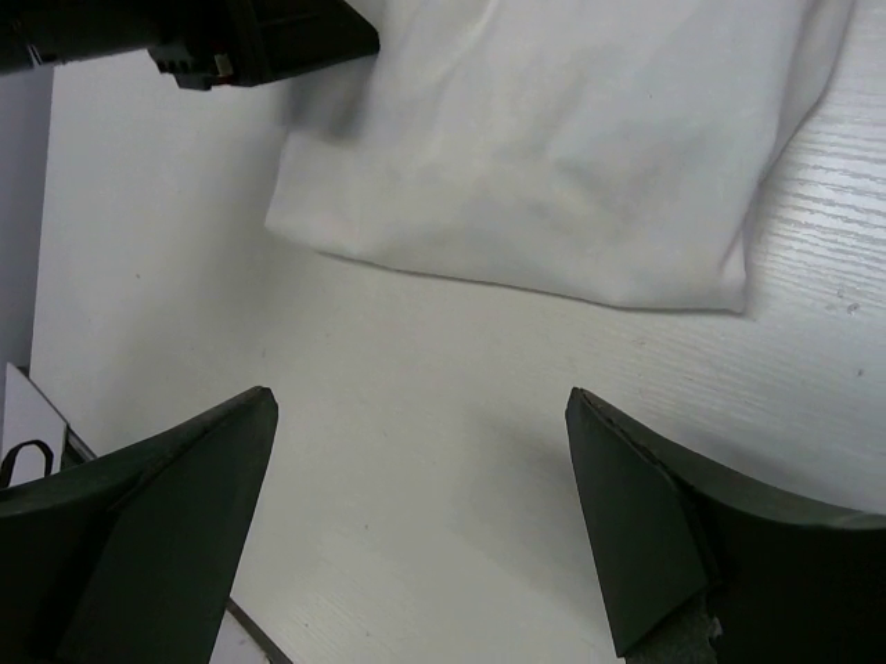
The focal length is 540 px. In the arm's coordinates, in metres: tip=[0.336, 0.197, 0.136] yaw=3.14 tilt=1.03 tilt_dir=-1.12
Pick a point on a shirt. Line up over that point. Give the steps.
Shirt: at (554, 139)
Spot straight below the gripper: (588, 376)
Offset right in the picture ≈ 0.000 m
Offset up in the picture ≈ 0.098 m
Picture right, in the arm's axes = (cos(yaw), sin(yaw)) = (cos(3.14), sin(3.14)) = (-1.000, 0.002)
Picture up, in the arm's axes = (-sin(yaw), cos(yaw)) = (-0.002, -1.000)
Move = offset right * picture right + offset up * picture up = 0.000 * (-1.000, 0.002) + 0.098 * (-0.002, -1.000) = (0.000, -0.098) m
Goal = tip + move = (0.336, 0.197) + (0.000, -0.098) = (0.336, 0.099) m
Distance to move = sqrt(0.000^2 + (-0.098)^2) = 0.098 m
Already lined up (within 0.02 m)? 0.098 >= 0.02, so no
